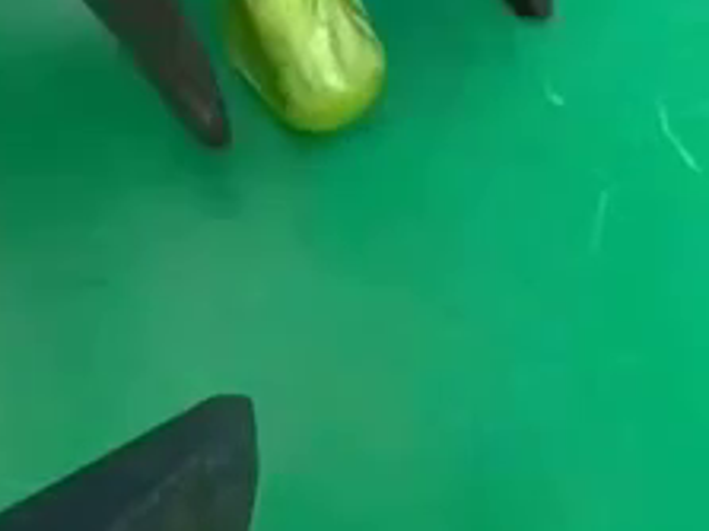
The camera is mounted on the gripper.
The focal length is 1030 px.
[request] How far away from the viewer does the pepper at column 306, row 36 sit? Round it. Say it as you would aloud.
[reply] Twenty centimetres.
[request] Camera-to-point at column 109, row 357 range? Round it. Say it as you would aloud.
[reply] Twenty centimetres.
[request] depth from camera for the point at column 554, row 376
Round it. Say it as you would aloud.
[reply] Twenty-one centimetres.
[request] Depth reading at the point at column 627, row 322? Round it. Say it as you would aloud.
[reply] Twenty-one centimetres.
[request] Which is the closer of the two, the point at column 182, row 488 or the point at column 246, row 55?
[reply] The point at column 182, row 488.
